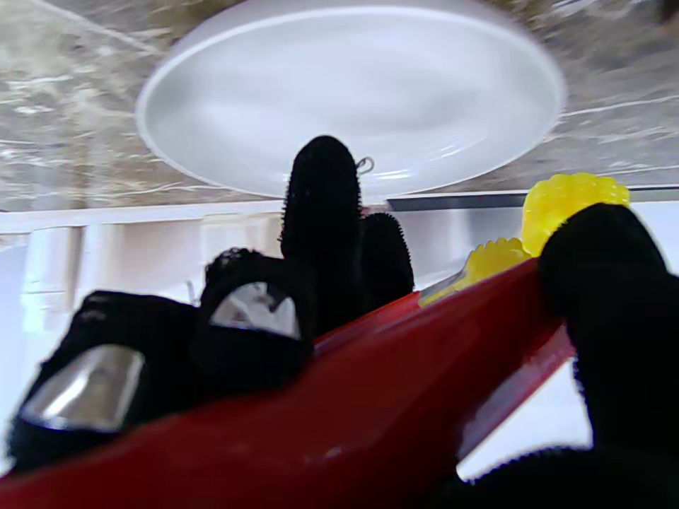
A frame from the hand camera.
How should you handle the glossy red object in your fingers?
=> Keep a steady, gentle grip so it doesn't slip or get crushed.
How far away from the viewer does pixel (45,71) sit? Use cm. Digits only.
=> 22.1
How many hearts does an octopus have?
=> An octopus has three hearts.
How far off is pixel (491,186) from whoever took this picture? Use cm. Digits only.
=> 45.5
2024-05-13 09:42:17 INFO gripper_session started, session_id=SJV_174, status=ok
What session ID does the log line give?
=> The session ID is SJV_174.
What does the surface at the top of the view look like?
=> It is a brownish-grey marbled surface with pale veins.
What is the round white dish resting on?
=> A marbled surface
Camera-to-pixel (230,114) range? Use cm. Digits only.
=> 26.1
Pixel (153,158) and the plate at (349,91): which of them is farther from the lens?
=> pixel (153,158)
